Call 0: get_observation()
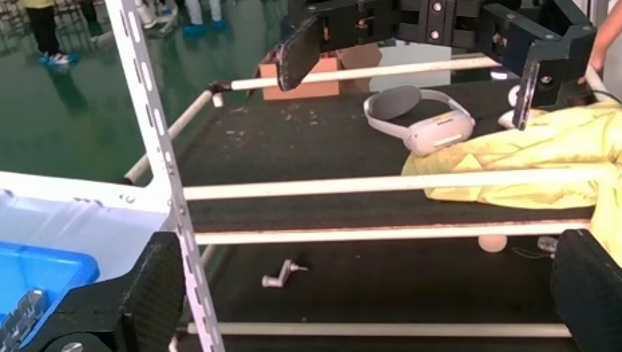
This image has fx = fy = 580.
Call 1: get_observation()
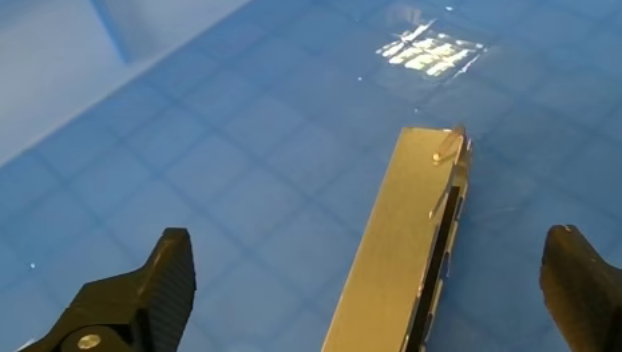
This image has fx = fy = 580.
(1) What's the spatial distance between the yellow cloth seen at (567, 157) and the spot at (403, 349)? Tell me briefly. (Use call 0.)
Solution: Roughly 0.60 metres.
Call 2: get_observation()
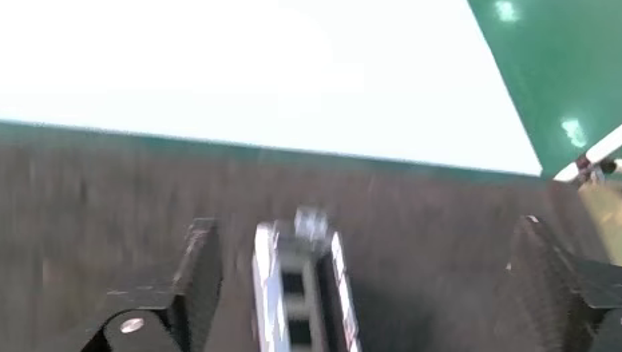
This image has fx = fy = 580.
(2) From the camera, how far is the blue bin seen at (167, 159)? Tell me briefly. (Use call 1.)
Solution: 0.28 metres or so.
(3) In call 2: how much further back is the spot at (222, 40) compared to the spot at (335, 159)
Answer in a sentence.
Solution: I'd say 0.15 metres.
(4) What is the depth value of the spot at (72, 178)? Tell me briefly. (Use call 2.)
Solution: Roughly 0.21 metres.
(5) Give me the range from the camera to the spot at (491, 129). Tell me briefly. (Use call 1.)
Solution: 0.25 metres from the camera.
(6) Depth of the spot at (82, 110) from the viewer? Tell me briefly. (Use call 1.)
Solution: Approximately 0.31 metres.
